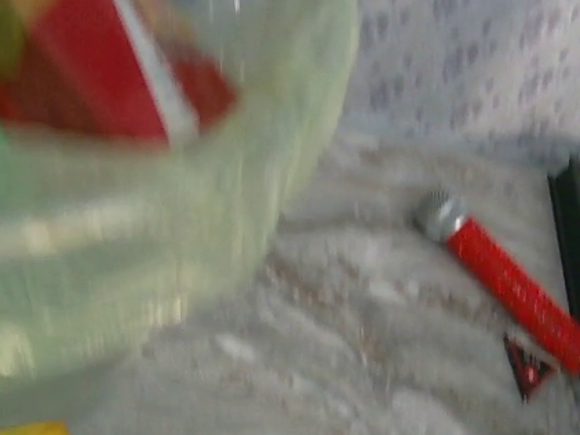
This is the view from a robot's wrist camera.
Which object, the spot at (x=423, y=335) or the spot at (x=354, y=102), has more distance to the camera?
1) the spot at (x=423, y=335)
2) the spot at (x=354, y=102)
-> 2)
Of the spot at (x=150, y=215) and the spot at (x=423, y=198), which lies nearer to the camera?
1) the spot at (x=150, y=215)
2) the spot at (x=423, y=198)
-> 1)
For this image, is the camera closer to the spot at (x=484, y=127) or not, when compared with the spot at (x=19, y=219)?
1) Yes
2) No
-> 2)
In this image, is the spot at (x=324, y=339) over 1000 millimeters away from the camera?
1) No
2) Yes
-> 1)
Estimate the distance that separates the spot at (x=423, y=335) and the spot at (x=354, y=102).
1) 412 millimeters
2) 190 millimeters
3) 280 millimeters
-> 3)
